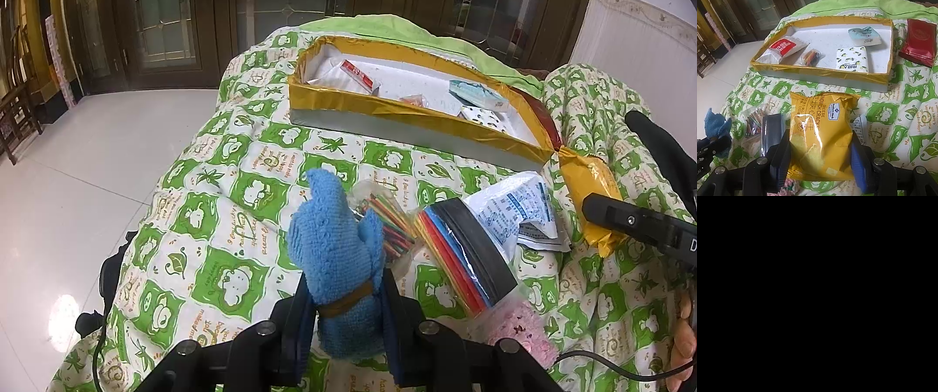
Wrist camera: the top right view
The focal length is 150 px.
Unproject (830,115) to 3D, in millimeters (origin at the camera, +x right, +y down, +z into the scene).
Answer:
(9, 13, 105)

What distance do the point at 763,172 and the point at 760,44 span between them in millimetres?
2037

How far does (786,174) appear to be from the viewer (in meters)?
0.086

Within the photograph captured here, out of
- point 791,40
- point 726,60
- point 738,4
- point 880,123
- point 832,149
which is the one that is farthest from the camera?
point 726,60

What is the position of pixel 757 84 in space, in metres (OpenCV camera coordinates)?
(-0.140, -0.032, 0.319)

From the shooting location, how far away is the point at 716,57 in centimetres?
218.3

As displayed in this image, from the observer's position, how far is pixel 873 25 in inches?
11.59

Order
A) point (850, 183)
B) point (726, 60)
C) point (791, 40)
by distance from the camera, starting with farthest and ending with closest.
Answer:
point (726, 60), point (791, 40), point (850, 183)

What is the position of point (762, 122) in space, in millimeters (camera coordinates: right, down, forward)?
(-87, 39, 215)

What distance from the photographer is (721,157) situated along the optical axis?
18.1 centimetres

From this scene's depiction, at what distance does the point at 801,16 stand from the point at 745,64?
140.4cm

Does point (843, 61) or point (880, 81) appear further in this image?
point (843, 61)

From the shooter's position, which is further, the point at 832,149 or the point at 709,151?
the point at 709,151

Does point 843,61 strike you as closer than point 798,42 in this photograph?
Yes

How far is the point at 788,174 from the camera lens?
0.106 metres

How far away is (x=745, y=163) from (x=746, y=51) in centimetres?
201.0

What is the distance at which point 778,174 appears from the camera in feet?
0.241

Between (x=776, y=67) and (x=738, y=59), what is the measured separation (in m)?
1.920

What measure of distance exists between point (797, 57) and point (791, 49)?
0.023 m

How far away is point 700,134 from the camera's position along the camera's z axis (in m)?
1.118

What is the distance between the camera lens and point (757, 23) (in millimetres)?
1643

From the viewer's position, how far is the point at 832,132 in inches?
3.95

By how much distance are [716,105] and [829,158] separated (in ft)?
5.260
